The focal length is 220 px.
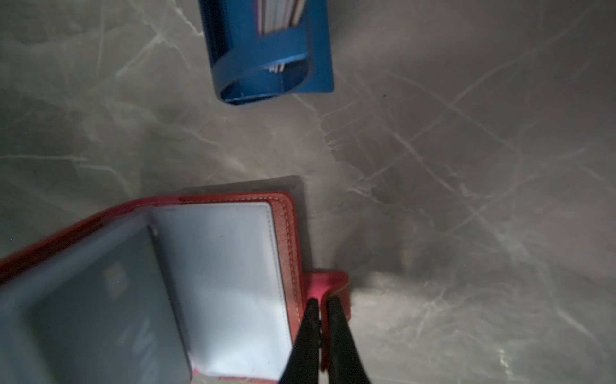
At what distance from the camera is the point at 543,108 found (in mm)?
83

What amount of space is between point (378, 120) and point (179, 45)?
91 millimetres

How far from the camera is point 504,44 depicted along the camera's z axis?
80 millimetres

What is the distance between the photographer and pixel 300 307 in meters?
0.109

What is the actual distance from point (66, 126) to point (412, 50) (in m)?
0.166

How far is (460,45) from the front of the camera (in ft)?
0.267

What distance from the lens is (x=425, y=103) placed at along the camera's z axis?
0.286ft

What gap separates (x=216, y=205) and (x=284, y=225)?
35 millimetres

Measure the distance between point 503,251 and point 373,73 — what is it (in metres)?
0.093

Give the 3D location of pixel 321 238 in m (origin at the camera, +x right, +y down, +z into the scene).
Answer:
(0.003, 0.023, 0.106)

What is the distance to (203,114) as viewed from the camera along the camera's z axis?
0.099m

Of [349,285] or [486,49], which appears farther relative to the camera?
[349,285]

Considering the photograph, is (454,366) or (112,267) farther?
(454,366)

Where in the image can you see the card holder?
(286, 232)

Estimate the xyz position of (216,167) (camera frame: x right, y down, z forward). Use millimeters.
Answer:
(-47, -9, 104)

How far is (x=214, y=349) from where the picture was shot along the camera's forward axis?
124 millimetres

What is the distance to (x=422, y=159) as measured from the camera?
9.2 cm
